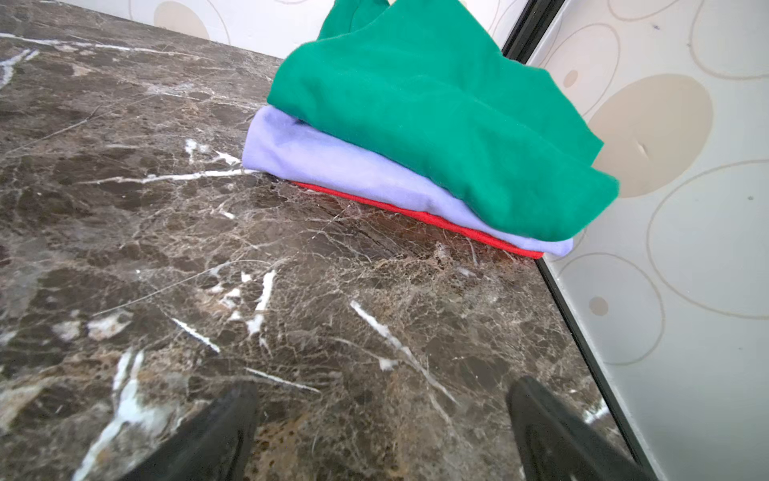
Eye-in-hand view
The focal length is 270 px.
- What two moves in the plane perpendicular to the gripper's axis would put the TCP in line with the green cloth seen at 404,82?
- right by 1.3 cm, then up by 9.5 cm
- Robot self-check: advance 11 cm in gripper direction; still short of the green cloth seen at 404,82? (Y/N)
- Y
